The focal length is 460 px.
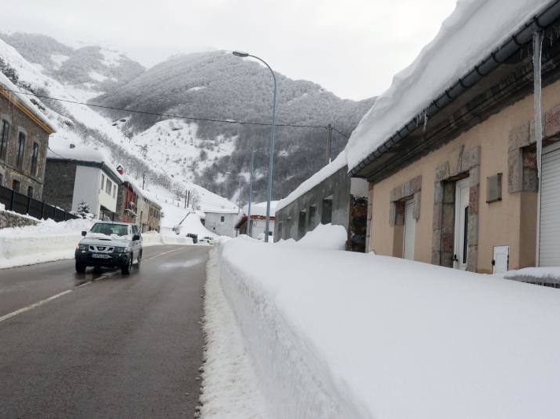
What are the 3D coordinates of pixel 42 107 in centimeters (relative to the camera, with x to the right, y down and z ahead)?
(-3843, -1656, 7521)

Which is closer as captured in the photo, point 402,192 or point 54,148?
point 402,192

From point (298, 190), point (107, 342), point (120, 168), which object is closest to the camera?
point (107, 342)

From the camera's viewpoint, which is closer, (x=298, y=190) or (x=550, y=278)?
(x=550, y=278)

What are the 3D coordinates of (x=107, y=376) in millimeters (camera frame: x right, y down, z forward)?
(-1733, 1687, 4665)

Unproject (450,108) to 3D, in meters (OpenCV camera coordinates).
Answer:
(2.61, -1.54, 6.99)

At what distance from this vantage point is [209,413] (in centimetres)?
380

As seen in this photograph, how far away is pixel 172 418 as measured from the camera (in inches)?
148

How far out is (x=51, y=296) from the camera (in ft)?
30.8

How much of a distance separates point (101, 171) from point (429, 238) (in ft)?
117

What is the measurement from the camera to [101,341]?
6055 millimetres

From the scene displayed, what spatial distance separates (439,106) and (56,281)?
10318mm

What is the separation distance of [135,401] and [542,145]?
17.4ft

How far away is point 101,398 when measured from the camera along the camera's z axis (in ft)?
13.4

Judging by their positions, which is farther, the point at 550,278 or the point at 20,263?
the point at 20,263

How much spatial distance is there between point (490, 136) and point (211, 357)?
4.83 meters

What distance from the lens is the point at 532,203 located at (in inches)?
223

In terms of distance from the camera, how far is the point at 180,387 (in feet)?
14.7

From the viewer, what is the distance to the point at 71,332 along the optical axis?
255 inches

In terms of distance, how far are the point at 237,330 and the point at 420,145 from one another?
5108 mm

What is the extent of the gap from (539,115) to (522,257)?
5.64ft

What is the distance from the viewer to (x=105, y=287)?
11.6 metres

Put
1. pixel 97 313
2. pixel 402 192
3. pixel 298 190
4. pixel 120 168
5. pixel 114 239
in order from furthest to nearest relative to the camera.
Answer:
pixel 120 168 > pixel 298 190 > pixel 114 239 > pixel 402 192 > pixel 97 313
